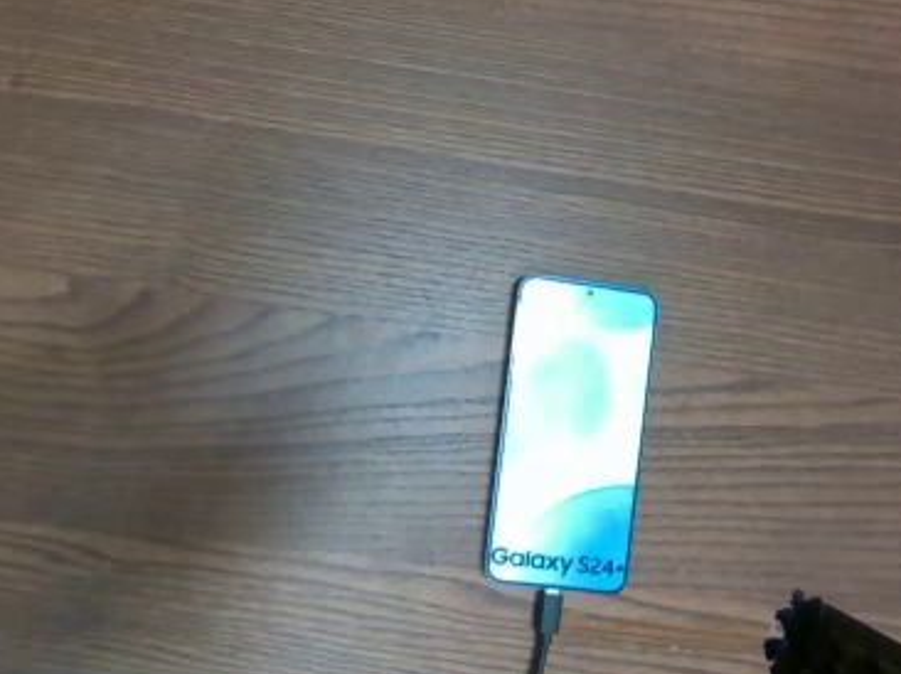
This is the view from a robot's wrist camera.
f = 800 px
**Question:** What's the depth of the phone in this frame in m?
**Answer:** The phone sits about 0.410 m away.

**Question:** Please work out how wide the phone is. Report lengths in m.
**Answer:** About 0.075 m, judging by the image.

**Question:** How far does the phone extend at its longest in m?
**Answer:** around 0.156 m

